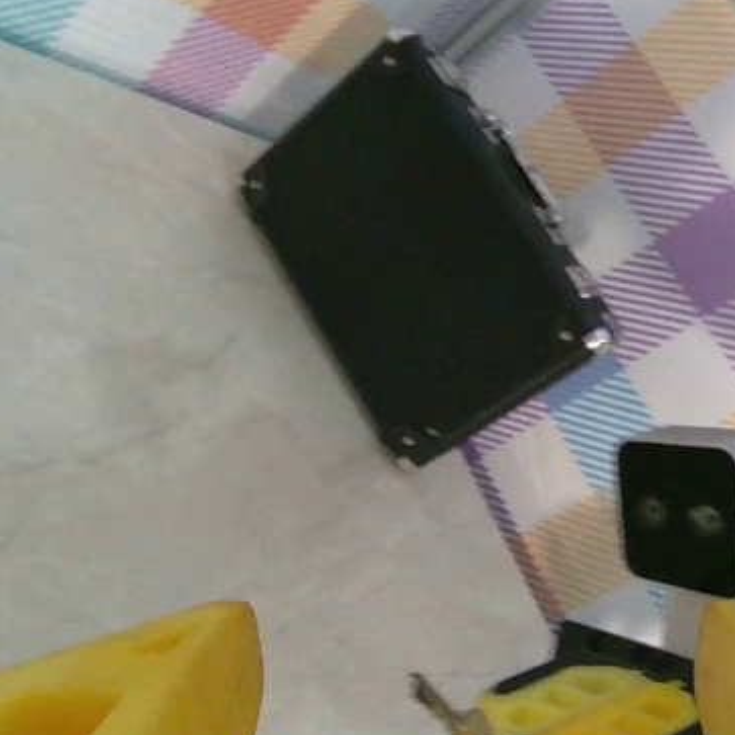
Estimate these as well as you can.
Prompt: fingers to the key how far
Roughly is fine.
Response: approx. 89 millimetres

